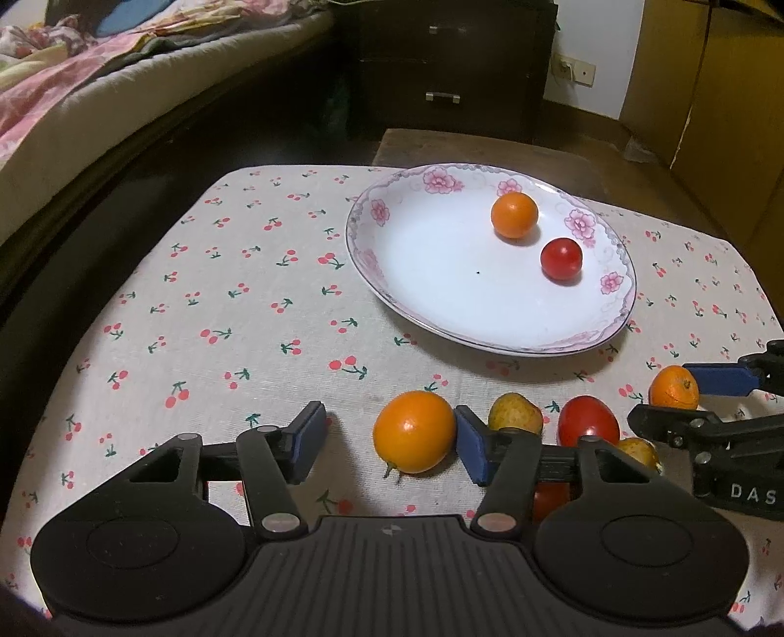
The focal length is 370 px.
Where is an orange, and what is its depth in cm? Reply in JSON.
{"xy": [414, 431], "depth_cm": 13.4}
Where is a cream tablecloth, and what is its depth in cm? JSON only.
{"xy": [235, 304], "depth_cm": 21.0}
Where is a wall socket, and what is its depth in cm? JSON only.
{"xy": [574, 71], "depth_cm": 97.8}
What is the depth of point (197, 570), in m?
0.04
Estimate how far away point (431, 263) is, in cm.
22.8
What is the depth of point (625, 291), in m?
0.18
